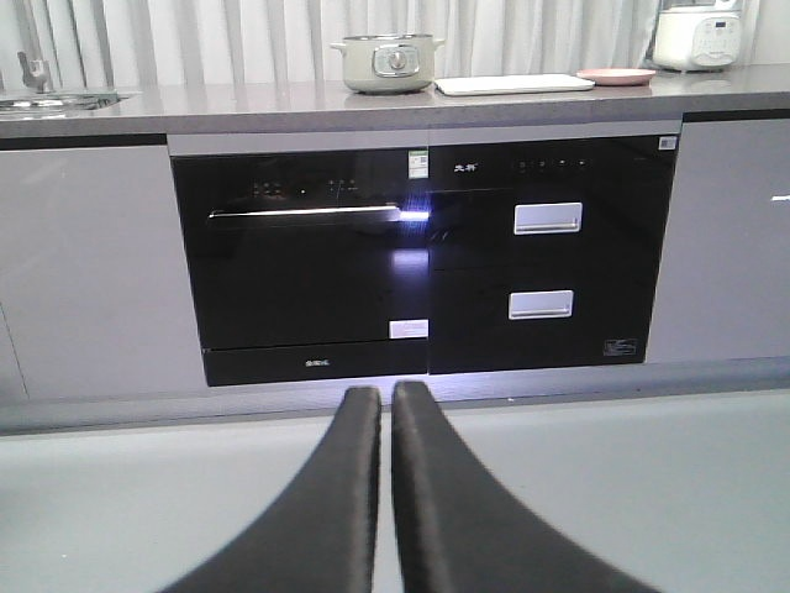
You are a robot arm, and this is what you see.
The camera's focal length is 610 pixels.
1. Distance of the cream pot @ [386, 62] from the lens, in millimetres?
1489 mm
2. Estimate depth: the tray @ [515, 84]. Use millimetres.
1568 mm
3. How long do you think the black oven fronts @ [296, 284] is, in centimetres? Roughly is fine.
116 cm
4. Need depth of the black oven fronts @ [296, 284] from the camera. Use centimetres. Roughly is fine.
150 cm
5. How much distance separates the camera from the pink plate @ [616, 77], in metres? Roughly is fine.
1.53 m
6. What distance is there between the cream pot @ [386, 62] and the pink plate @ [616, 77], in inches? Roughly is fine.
23 in
